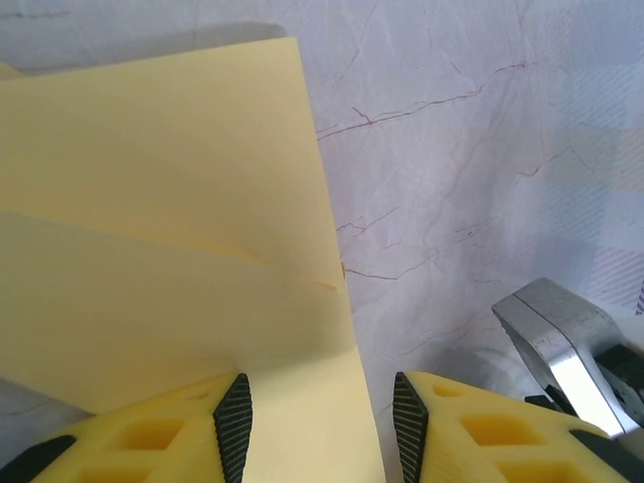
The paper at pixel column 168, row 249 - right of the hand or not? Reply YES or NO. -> NO.
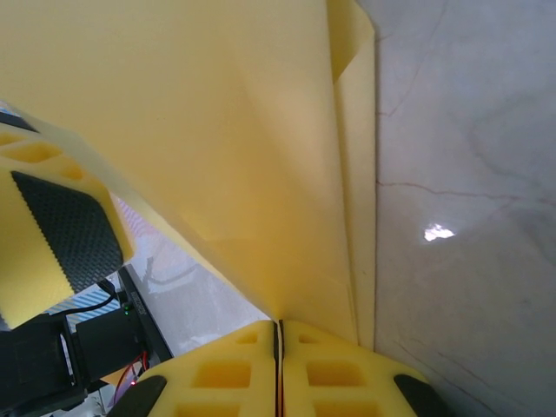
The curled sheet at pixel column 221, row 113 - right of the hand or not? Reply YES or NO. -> NO.
